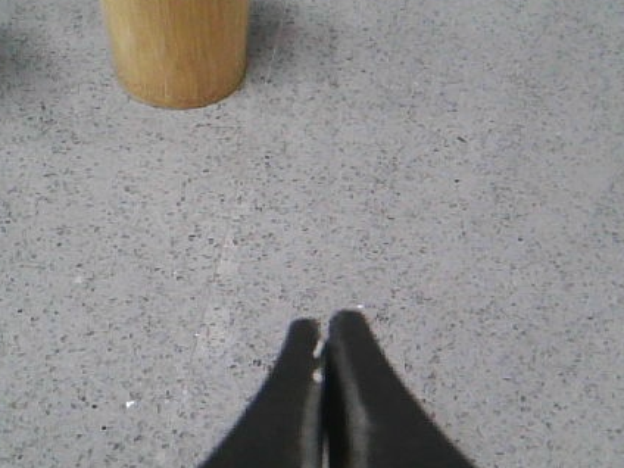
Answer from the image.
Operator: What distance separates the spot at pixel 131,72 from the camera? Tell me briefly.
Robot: Maybe 15.6 inches.
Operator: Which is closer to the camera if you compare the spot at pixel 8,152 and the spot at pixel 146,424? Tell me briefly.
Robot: The spot at pixel 146,424.
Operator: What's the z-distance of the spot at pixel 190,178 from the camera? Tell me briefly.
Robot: Roughly 15.2 inches.
